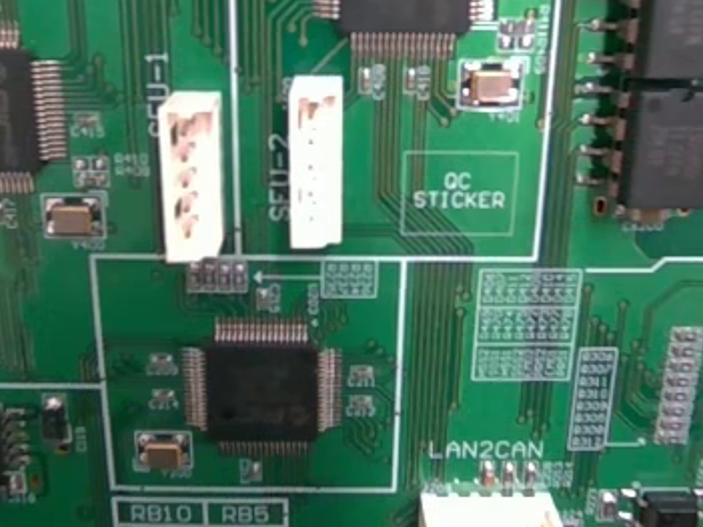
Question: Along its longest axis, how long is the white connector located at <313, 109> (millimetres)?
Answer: 13 millimetres

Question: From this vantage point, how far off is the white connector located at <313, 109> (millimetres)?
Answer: 60 millimetres

